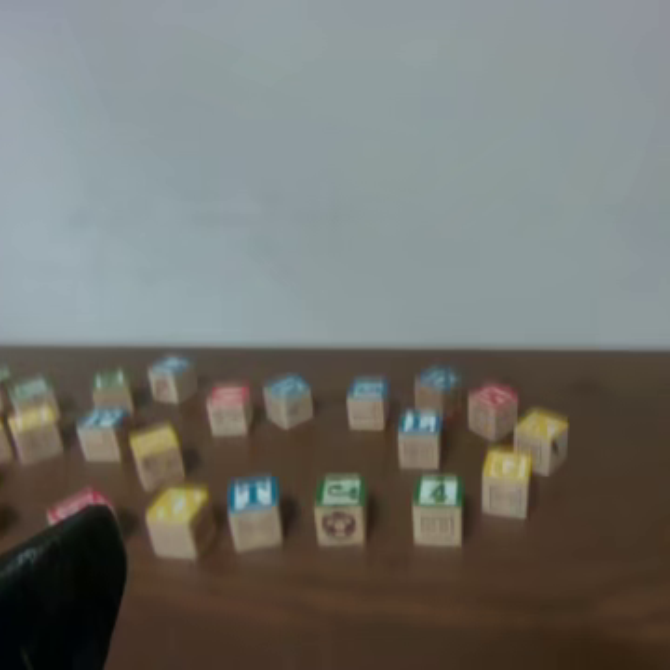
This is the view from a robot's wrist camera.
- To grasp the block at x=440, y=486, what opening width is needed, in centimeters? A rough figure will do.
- 3 cm wide.
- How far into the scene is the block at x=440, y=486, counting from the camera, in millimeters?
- I'd estimate 382 mm.
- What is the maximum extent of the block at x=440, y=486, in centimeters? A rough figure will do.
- It's 4 cm long.
